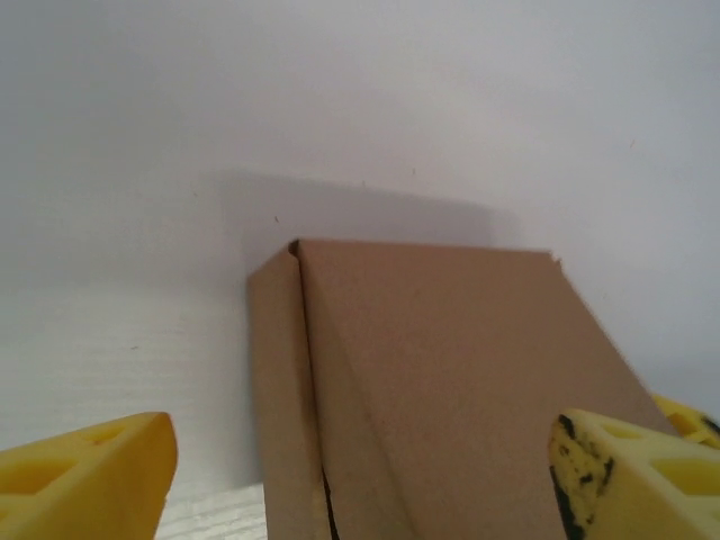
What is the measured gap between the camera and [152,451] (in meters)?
0.087

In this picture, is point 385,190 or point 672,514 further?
point 385,190

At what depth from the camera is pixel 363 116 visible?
0.676 ft

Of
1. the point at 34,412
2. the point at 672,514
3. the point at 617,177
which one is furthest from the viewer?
the point at 617,177

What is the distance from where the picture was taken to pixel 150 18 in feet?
0.513

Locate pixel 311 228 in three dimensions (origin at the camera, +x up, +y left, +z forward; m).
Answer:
(0.018, 0.019, 0.191)

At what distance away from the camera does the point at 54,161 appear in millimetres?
141

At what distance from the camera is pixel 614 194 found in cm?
32.7

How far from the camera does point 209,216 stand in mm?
168

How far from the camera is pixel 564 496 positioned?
0.090 metres

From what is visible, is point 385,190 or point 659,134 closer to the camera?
point 385,190

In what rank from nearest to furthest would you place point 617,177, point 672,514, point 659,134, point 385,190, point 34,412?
point 672,514 → point 34,412 → point 385,190 → point 617,177 → point 659,134

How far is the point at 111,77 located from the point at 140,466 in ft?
0.428

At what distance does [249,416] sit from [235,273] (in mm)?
57

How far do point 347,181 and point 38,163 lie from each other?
11.5 centimetres

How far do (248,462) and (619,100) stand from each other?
13.95 inches

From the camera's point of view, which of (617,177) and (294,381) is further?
(617,177)

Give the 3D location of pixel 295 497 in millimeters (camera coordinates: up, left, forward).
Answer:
(-74, 20, 142)

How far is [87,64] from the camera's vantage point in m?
0.146

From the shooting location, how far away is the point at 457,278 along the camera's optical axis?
18.6 centimetres

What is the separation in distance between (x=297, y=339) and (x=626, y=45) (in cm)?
35.9

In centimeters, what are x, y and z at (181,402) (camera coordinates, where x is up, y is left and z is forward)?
(-4.9, 6.4, 16.2)

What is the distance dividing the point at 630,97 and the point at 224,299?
348 mm
